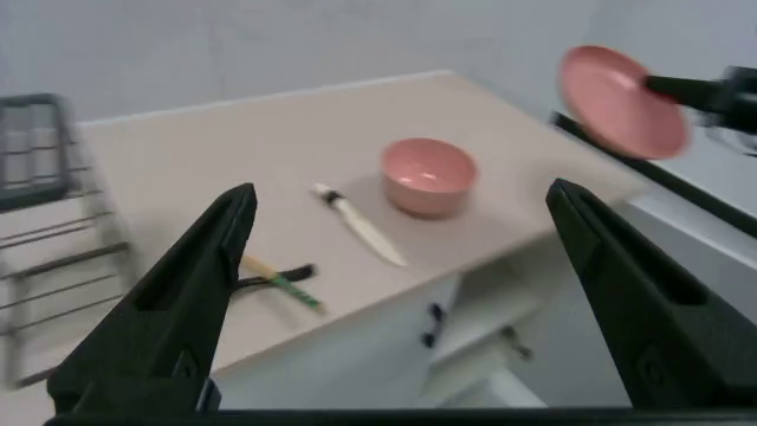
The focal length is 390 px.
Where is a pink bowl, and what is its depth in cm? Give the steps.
Pixel: (427, 166)
Endpoints: (383, 177), (476, 177)
Span in the image = 476 - 383 = 93 px
True span ~ 14.1 cm
Depth = focal length * true span / span in the image = 390 * 14.1 / 93 = 59.1 cm
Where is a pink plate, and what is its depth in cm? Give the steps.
Pixel: (632, 118)
Endpoints: (572, 50), (666, 157)
Span in the image = sqrt((666 - 572)**2 + (157 - 50)**2) = 142 px
True span ~ 18.1 cm
Depth = focal length * true span / span in the image = 390 * 18.1 / 142 = 49.7 cm
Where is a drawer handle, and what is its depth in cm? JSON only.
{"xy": [429, 337], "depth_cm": 63.2}
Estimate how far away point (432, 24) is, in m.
0.973
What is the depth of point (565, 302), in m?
0.886
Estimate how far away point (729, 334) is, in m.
0.073
